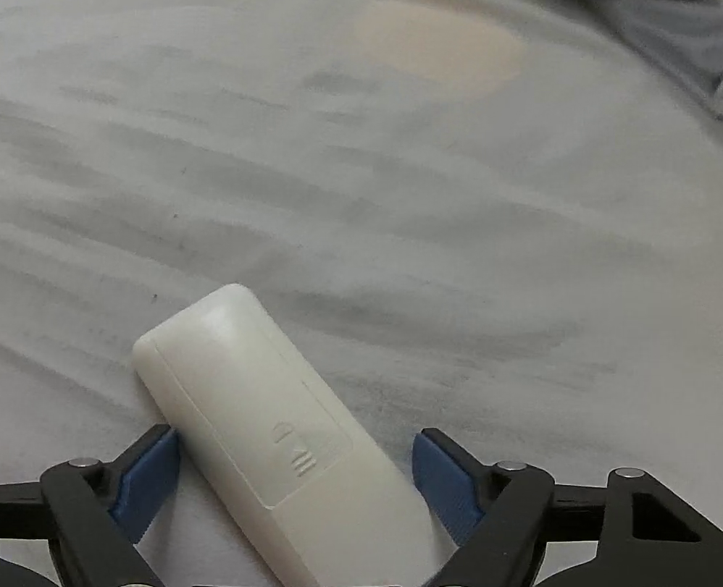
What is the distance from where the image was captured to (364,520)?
12.6 cm

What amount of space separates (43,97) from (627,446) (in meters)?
0.267

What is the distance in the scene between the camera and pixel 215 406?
0.136m

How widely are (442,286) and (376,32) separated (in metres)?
0.153

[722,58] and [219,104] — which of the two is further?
[722,58]

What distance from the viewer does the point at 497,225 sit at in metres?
0.195

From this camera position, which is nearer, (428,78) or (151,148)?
(151,148)

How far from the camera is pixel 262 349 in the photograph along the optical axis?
0.146 meters

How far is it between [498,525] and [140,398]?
10.6 cm

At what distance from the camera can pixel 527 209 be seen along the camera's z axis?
203mm

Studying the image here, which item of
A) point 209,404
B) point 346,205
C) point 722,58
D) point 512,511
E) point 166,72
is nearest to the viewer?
point 512,511

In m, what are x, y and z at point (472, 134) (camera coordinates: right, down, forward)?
(0.048, -0.067, 0.222)

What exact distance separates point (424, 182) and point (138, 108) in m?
0.119

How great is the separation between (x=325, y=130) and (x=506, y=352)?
0.110 m

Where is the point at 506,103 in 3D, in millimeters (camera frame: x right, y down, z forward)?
(69, -88, 238)

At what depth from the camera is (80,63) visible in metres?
0.216

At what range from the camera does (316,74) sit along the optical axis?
0.228 meters

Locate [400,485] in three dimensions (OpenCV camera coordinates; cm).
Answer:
(1.1, 4.9, 13.3)

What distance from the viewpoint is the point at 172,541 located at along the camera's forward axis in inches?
4.77

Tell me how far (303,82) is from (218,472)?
16.7cm

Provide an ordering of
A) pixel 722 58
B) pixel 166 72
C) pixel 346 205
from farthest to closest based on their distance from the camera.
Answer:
pixel 722 58 > pixel 166 72 > pixel 346 205

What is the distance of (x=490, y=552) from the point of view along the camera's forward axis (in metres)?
0.067

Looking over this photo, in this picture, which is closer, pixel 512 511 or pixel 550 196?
pixel 512 511
